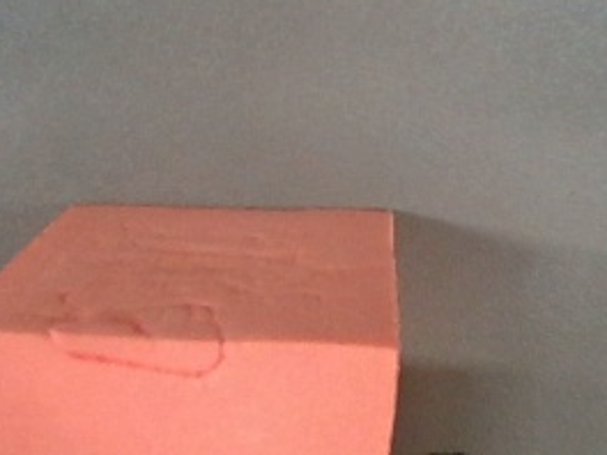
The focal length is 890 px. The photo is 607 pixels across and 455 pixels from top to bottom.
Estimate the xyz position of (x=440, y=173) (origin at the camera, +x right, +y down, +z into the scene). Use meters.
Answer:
(0.024, -0.010, 0.159)

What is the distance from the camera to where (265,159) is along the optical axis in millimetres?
159

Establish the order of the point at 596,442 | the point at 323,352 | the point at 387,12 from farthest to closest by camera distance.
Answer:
1. the point at 596,442
2. the point at 387,12
3. the point at 323,352

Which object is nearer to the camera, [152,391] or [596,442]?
[152,391]

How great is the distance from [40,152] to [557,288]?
0.320 feet

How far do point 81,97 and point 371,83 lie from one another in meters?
0.051

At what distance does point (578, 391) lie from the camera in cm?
17.1

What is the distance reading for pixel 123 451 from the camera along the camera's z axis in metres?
0.121

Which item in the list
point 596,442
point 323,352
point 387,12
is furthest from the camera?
point 596,442

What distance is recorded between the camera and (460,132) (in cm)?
15.6

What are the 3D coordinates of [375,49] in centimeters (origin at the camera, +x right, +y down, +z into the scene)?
(1.2, -3.1, 15.3)

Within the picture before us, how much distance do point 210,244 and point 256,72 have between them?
0.104 feet

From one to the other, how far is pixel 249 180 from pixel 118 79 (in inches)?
1.16

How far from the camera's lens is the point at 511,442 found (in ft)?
0.577

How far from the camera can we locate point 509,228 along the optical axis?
16.2 centimetres

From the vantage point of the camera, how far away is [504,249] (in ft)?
0.536

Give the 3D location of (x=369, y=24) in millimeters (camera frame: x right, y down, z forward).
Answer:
(11, -35, 152)

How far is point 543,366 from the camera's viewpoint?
17.0cm

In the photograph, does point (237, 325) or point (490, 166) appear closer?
point (237, 325)

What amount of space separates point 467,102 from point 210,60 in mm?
45

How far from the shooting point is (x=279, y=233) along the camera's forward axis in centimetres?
15.1

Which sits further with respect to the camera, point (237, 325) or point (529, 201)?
point (529, 201)

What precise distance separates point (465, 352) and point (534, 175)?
0.119ft
